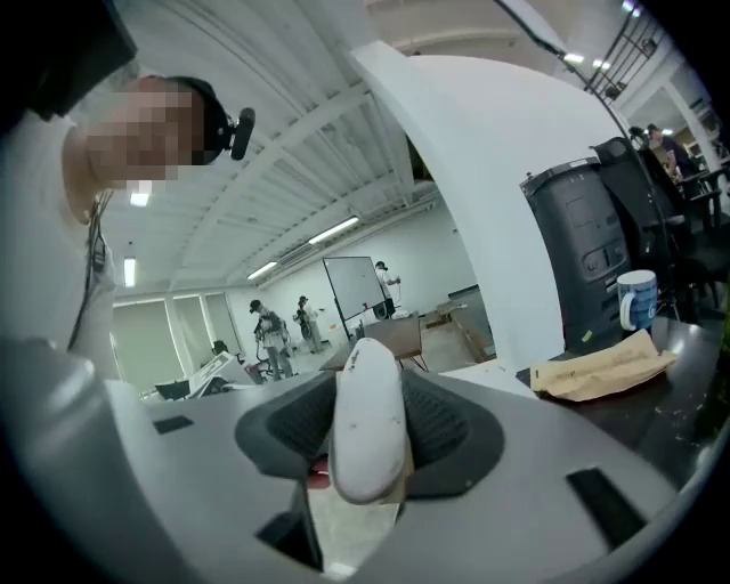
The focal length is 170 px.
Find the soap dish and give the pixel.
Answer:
(365, 421)

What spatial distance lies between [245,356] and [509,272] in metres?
6.490

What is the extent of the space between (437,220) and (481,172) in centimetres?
414.3

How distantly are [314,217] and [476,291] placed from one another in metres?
4.092

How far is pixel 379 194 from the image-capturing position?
3.435 metres

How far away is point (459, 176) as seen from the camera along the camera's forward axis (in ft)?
1.823

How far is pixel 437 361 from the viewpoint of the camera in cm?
208.7

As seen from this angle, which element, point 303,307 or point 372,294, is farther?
point 303,307

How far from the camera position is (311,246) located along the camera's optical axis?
4695 mm

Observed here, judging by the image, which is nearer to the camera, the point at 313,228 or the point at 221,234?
the point at 221,234

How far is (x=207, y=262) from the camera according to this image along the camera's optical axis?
3.427m

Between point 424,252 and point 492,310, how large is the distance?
12.945 feet

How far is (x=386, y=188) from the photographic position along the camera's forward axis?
3263 mm

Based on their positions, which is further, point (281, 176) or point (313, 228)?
point (313, 228)

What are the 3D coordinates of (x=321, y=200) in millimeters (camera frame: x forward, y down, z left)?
(3050, -1698, 860)

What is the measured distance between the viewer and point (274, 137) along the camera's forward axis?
1413 mm

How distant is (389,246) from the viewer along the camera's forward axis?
15.146 ft

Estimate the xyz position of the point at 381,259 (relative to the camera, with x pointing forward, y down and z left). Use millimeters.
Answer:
(4708, -803, -433)
